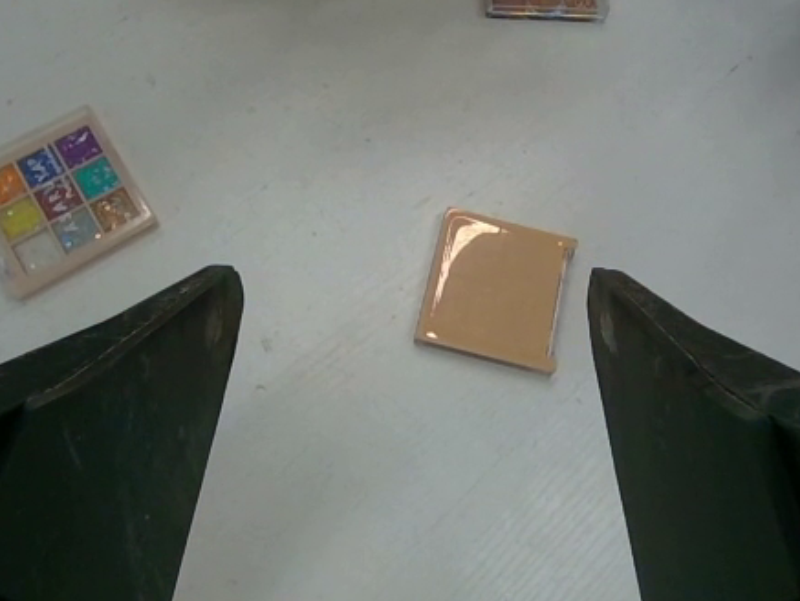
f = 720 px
If you subtract the horizontal image position of the colourful palette from that of the square peach compact, measured from the left edge, is the result positive?
a. no b. yes
-> b
If you cut the photo vertically between the square peach compact and the colourful palette, would the colourful palette be on the right-hand piece?
a. no b. yes
-> a
